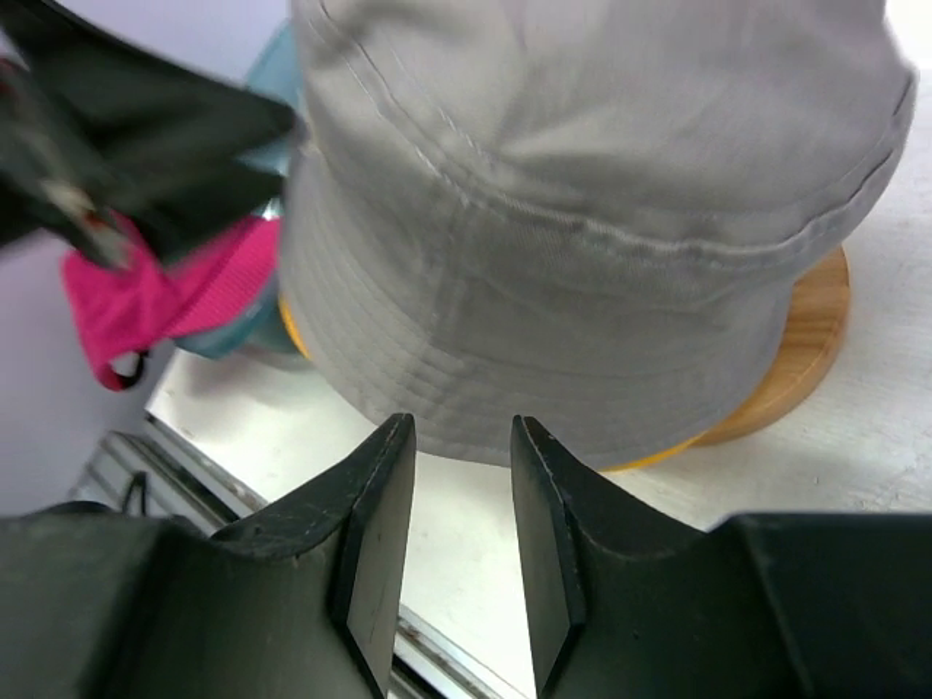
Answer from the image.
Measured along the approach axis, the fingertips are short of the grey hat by 21 millimeters.
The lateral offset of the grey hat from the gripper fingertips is 24 millimeters right.
